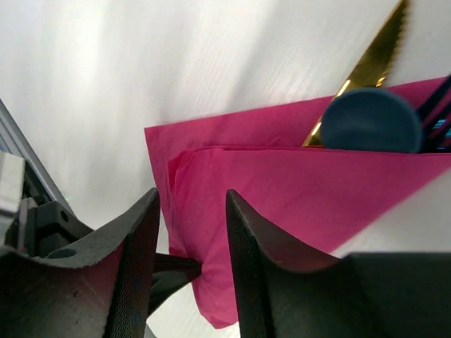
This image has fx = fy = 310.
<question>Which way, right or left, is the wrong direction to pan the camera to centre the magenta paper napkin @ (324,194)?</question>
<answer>left</answer>
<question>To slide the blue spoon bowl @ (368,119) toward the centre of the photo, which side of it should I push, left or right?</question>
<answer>right</answer>
